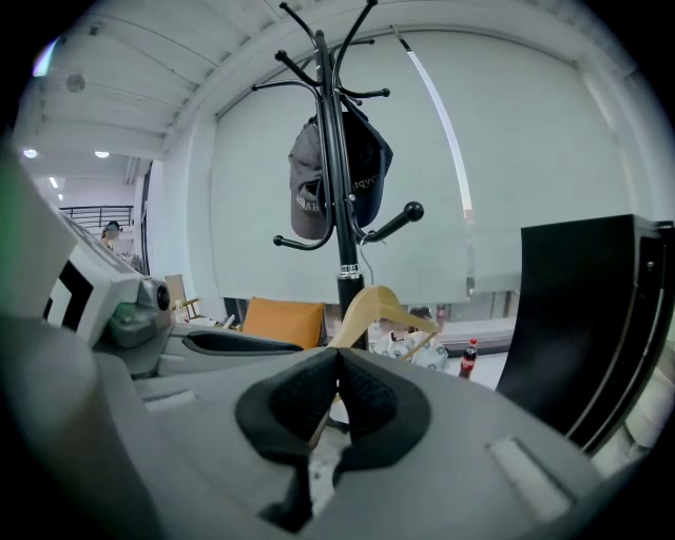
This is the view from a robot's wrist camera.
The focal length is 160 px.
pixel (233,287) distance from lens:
43 inches.
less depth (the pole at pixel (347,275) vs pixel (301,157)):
The pole at pixel (347,275).
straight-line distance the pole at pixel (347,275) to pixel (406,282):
19 inches.
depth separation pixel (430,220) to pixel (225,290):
22 inches.
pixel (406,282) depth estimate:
26 inches.
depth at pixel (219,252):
44 inches.
